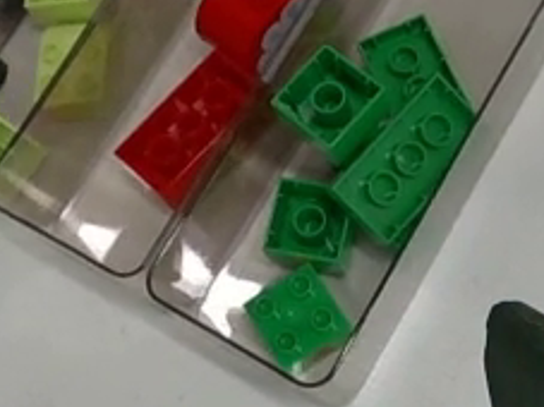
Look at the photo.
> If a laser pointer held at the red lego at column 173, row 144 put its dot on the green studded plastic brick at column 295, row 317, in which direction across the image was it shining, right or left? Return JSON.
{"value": "right"}
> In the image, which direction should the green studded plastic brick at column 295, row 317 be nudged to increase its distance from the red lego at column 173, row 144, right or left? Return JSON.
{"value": "right"}
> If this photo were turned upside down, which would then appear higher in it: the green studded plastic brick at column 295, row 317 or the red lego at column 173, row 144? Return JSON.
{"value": "the green studded plastic brick"}
